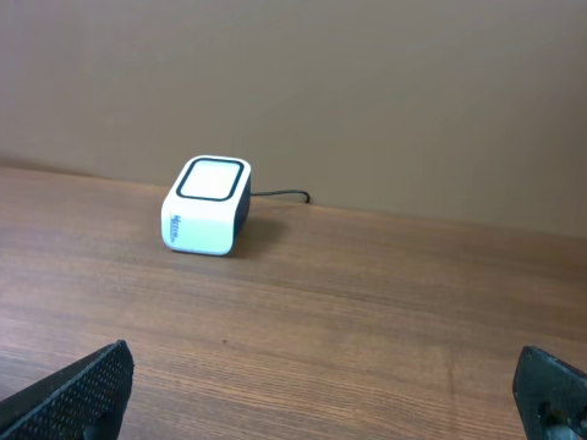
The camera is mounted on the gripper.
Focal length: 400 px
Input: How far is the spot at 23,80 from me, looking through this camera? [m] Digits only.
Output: 0.670
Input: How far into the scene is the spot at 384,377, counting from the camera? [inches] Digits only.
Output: 12.8
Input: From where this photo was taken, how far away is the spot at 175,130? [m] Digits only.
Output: 0.646
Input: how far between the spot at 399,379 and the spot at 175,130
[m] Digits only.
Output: 0.505
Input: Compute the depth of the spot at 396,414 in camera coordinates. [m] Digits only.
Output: 0.293
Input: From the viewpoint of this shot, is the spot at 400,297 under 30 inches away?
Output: yes
